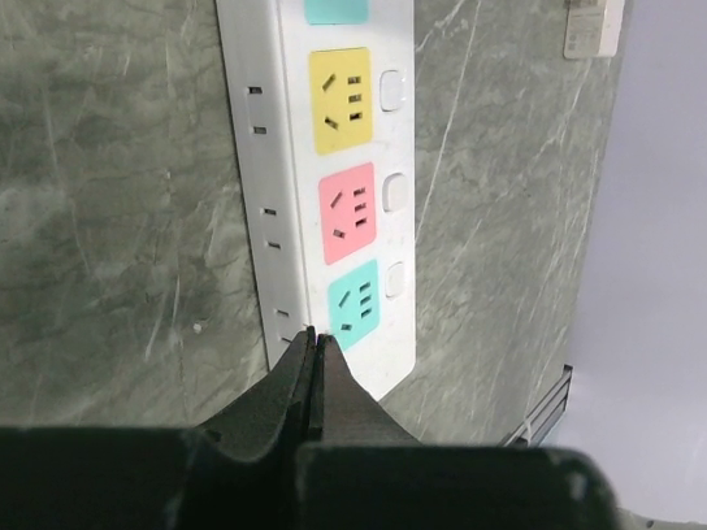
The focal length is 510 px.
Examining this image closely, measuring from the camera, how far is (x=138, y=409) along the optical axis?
0.579 ft

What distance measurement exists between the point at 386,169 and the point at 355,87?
0.038 m

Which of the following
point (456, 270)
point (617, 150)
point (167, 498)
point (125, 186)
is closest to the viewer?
point (167, 498)

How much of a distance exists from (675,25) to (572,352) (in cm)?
42.2

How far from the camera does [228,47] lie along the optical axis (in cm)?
16.9

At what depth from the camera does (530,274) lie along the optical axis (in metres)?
0.496

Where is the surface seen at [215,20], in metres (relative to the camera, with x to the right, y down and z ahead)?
(-0.046, -0.082, 0.171)

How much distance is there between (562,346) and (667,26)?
0.391m

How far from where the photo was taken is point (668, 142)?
603mm

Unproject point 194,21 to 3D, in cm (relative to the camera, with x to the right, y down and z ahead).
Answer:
(-5.1, -7.9, 16.5)

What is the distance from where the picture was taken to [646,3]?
0.593 m

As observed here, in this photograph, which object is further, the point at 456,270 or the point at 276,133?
the point at 456,270

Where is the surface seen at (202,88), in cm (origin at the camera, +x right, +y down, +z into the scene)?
(-5.1, -6.0, 17.2)

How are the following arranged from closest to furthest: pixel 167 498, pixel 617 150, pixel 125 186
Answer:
pixel 167 498 < pixel 125 186 < pixel 617 150

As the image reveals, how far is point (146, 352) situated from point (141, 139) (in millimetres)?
72

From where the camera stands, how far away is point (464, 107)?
0.320m

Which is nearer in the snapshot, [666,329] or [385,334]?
[385,334]

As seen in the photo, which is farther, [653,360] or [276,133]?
[653,360]

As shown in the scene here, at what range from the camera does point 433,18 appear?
10.76 inches

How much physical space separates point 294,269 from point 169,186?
2.03 inches

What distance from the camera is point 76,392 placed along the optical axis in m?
0.157

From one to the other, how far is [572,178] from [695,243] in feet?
0.649

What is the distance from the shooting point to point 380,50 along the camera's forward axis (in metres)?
0.194
